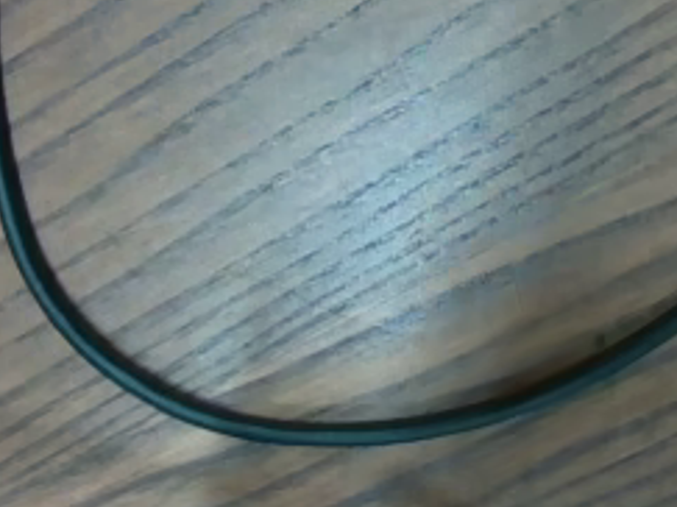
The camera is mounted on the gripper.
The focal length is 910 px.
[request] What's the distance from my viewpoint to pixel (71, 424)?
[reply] ~18.6 centimeters.
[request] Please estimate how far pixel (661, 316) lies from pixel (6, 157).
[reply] ~13.2 centimeters.
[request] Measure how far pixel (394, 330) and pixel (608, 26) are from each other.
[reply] ~7.1 centimeters.
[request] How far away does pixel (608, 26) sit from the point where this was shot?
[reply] ~16.9 centimeters.
